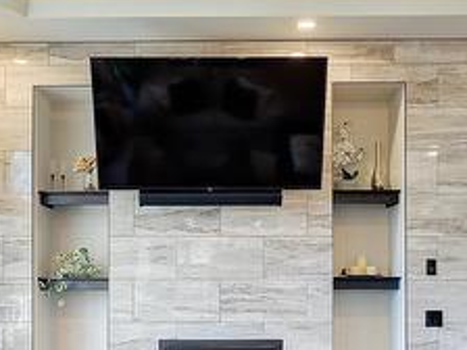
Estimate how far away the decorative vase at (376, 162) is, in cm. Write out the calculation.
Edge pixels: (376, 140), (376, 190)
Physical span ≈ 38.1 cm
Apparent span = 190 − 140 = 50 px
Focal length ≈ 660 px
Depth = focal length × physical span ÷ apparent span = 660 × 38.1 ÷ 50 = 502.9 cm
